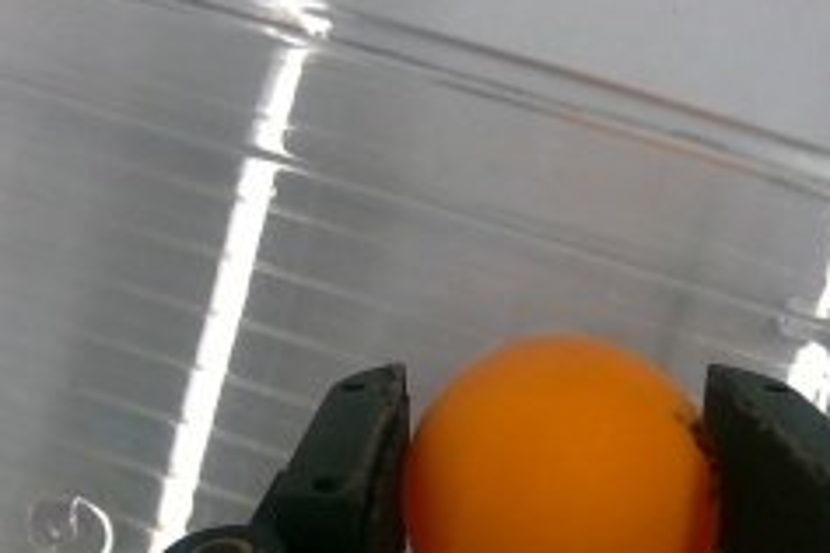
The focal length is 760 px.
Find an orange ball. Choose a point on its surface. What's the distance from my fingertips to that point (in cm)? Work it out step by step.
Where the fingertips would meet: pixel (555, 428), depth ~ 11.4 cm
Orange ball: pixel (558, 491), depth ~ 7.6 cm
Forward = object depth - fingertip depth = 7.6 - 11.4 = -3.8 cm
Right of the fingertips ~ -0.3 cm
Down from the fingertips ~ 0.4 cm
Distance = sqrt(forward**2 + right**2 + down**2) = sqrt((-3.8)**2 + (-0.3)**2 + 0.4**2) = 3.8 cm
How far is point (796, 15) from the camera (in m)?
0.132
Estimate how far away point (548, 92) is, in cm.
13.5
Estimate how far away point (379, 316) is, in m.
0.139
